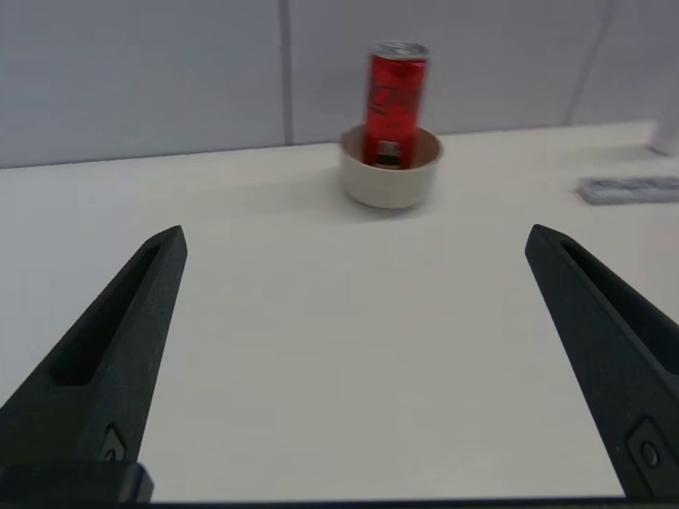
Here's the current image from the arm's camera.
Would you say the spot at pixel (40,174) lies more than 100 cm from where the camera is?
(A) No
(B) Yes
(A)
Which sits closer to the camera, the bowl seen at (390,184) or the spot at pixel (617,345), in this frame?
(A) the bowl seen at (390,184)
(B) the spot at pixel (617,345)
(B)
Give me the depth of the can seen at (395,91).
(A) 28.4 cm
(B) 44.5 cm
(B)
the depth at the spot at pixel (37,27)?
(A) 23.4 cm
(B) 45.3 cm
(B)
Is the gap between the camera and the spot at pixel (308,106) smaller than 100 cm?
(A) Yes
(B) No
(A)
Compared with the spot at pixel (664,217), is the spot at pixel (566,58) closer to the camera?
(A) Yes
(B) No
(B)
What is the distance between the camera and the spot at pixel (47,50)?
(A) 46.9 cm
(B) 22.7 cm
(A)
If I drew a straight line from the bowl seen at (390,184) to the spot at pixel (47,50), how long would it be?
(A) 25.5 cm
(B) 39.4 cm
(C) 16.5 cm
(B)
